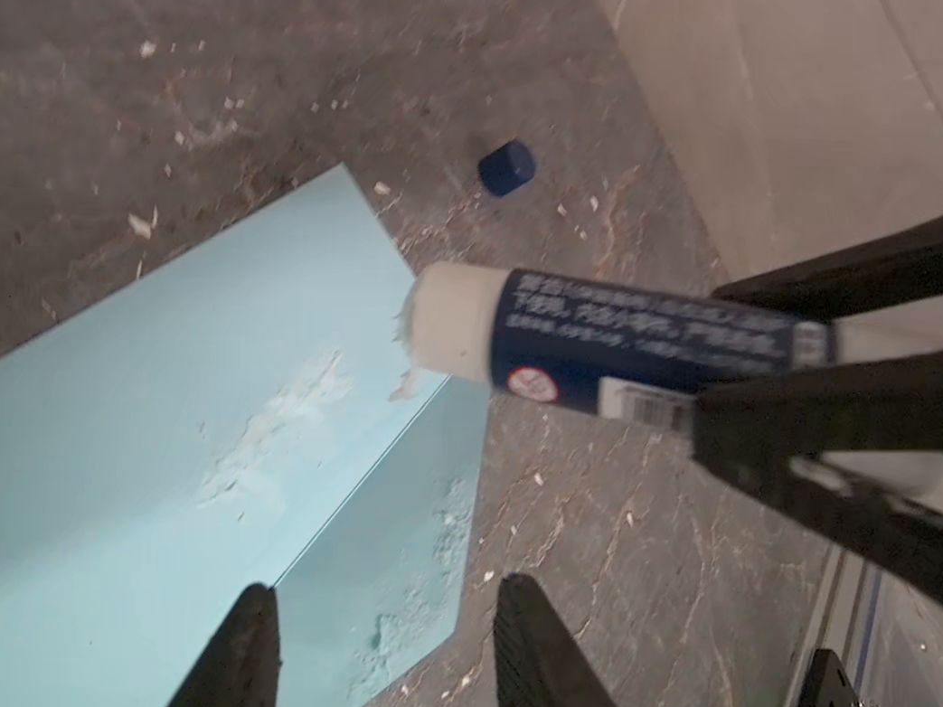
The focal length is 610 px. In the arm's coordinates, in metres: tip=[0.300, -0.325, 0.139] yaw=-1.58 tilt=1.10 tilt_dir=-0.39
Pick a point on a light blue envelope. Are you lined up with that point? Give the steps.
Light blue envelope: pixel (193, 448)
Spot straight below the gripper: (137, 634)
Offset right in the picture ≈ 0.009 m
Offset up in the picture ≈ 0.052 m
Picture right, in the arm's axes = (cos(yaw), sin(yaw)) = (cos(-1.58), sin(-1.58)) = (-0.009, -1.000)
Picture up, in the arm's axes = (-sin(yaw), cos(yaw)) = (1.000, -0.009)
Move = offset right × picture right + offset up × picture up = 0.009 × (-0.009, -1.000) + 0.052 × (1.000, -0.009) = (0.052, -0.009) m
Goal = tip + move = (0.300, -0.325) + (0.052, -0.009) = (0.352, -0.334) m
Length of the move = √(0.052² + (-0.009)²) = 0.053 m
Lined up (within 0.02 m)? 0.053 ≥ 0.02, so no
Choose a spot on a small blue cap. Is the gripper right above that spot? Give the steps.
Small blue cap: pixel (507, 165)
Spot straight below the gripper: (137, 634)
Offset right in the picture ≈ 0.160 m
Offset up in the picture ≈ 0.223 m
Picture right, in the arm's axes = (cos(yaw), sin(yaw)) = (cos(-1.58), sin(-1.58)) = (-0.009, -1.000)
Picture up, in the arm's axes = (-sin(yaw), cos(yaw)) = (1.000, -0.009)
Move = offset right × picture right + offset up × picture up = 0.160 × (-0.009, -1.000) + 0.223 × (1.000, -0.009) = (0.222, -0.162) m
Goal = tip + move = (0.300, -0.325) + (0.222, -0.162) = (0.522, -0.487) m
Length of the move = √(0.222² + (-0.162)²) = 0.275 m
Lined up (within 0.02 m)? 0.275 ≥ 0.02, so no
